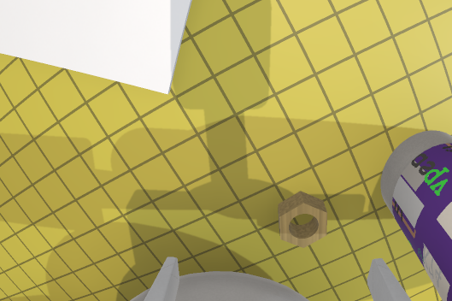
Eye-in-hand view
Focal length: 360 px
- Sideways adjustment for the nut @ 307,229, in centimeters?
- right by 1.6 cm
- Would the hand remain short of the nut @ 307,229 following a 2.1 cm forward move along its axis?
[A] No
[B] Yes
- [B] Yes
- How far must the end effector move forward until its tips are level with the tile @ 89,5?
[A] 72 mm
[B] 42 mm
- [B] 42 mm
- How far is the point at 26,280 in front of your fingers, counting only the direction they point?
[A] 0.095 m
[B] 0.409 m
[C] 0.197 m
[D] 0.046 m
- [D] 0.046 m
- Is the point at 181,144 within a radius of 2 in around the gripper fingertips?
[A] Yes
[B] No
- [B] No
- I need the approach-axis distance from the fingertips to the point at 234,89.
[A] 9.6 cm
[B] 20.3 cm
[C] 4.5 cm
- [C] 4.5 cm
